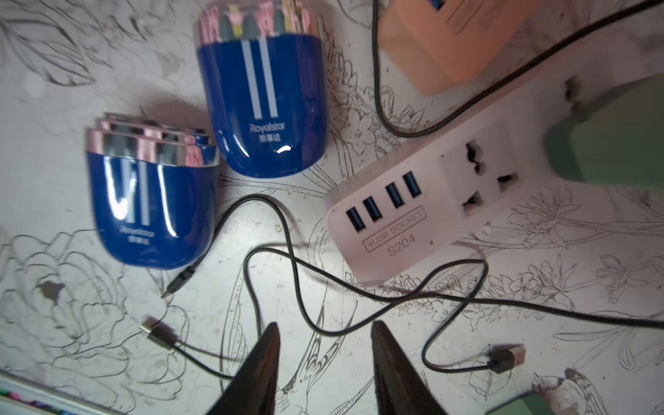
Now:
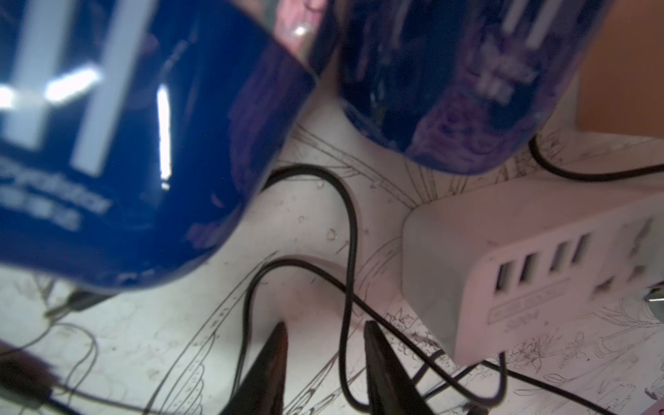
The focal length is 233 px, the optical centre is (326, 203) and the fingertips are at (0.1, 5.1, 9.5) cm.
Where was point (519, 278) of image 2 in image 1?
[371, 217]
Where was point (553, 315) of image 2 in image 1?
[434, 235]
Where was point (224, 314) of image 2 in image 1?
[239, 289]
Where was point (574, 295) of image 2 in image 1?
[441, 216]
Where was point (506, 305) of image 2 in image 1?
[374, 236]
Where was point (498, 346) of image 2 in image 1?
[394, 267]
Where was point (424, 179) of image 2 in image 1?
[320, 177]
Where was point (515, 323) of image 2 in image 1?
[396, 248]
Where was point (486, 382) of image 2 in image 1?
[496, 325]
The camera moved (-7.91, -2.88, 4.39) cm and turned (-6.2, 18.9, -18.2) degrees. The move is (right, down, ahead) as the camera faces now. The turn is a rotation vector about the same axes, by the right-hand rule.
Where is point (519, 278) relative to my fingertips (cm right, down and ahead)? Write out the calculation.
In image 1: (371, 217)
Lens distortion: small
With the camera's turn undone = (371, 217) rotated by (6.2, -18.9, 18.2) degrees = (292, 193)
Parallax in x = 292 - 519 = -227 px
Pixels from centre = 292 - 326 = -34 px
Depth = (focal length * move right - pixels from centre * move ahead) / parallax = (233 * (-7.91) - (-34) * 4.39) / (-227) = (-1843.03 - (-149.26)) / (-227) = -1693.77 / (-227) = 7.5 cm
Right of the camera = (x - centre x) * depth / focal length = (519 - 326) * 7.5 / 233 = 6.2 cm
Down from the camera = (y - centre y) * depth / focal length = (278 - 203) * 7.5 / 233 = 2.4 cm
From the fingertips = (right, down, depth) - fingertips = (6.2, 2.4, 7.5) - (0.1, 5.1, 9.5) = (6.1, -2.7, -2.0) cm
Would the fingertips close on that exact spot? no
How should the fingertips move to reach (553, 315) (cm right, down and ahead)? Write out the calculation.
In image 1: (434, 235)
Lens distortion: small
With the camera's turn undone = (434, 235) rotated by (6.2, -18.9, 18.2) degrees = (341, 226)
Parallax in x = 341 - 553 = -212 px
Pixels from centre = 341 - 326 = 15 px
Depth = (focal length * move right - pixels from centre * move ahead) / parallax = (233 * (-7.91) - 15 * 4.39) / (-212) = (-1843.03 - 65.85) / (-212) = -1908.88 / (-212) = 9.0 cm
Right of the camera ~ 8.8 cm
Down from the camera ~ 4.0 cm
From the fingertips = (right, down, depth) - fingertips = (8.8, 4.0, 9.0) - (0.1, 5.1, 9.5) = (8.7, -1.1, -0.5) cm
Would the fingertips close on that exact spot? no
